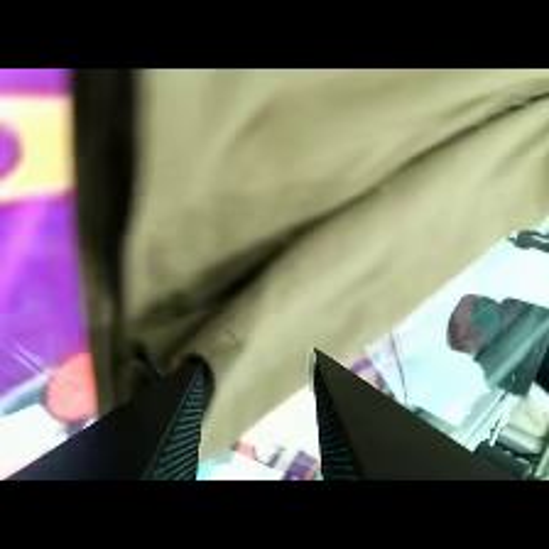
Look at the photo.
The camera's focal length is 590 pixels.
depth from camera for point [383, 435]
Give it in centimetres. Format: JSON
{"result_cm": 11.8}
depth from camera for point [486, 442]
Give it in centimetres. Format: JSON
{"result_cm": 82.7}
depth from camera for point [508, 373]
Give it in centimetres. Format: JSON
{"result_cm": 89.6}
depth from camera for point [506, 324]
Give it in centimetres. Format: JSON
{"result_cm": 81.2}
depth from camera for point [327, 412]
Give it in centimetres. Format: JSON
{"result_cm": 14.6}
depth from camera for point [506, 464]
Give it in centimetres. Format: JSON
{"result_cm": 77.8}
